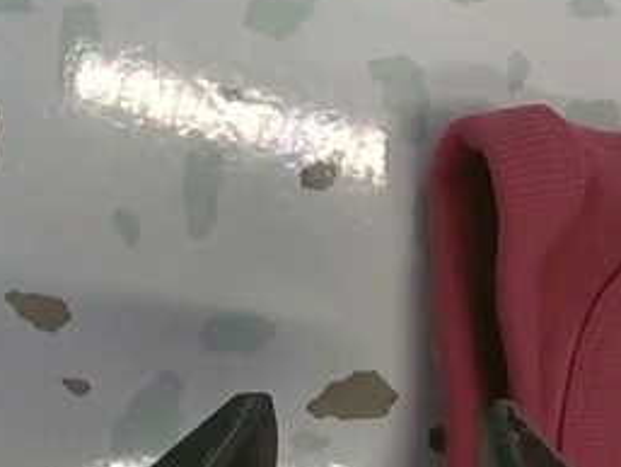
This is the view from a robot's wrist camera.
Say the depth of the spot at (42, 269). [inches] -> 6.8 inches
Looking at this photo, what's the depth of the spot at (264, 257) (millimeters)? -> 186 millimeters
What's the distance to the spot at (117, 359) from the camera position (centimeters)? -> 18.0 centimeters
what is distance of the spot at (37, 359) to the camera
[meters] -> 0.175 meters
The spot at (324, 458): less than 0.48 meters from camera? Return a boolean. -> true
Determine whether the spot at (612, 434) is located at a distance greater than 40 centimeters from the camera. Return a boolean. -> false
